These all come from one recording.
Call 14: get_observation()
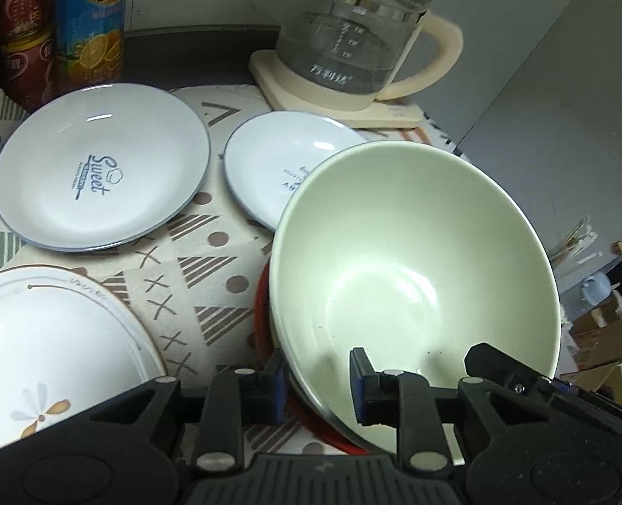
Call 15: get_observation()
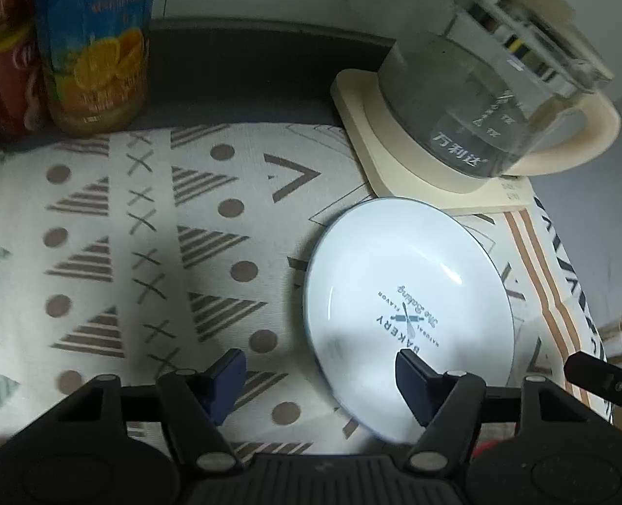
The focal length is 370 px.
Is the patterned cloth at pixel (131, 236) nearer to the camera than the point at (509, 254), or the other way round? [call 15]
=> patterned cloth at pixel (131, 236)
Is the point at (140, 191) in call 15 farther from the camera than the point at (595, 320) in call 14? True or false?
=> false
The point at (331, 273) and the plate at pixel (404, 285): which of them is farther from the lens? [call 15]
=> plate at pixel (404, 285)
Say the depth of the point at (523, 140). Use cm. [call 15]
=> 23.5
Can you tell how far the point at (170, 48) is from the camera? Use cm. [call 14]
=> 39.3
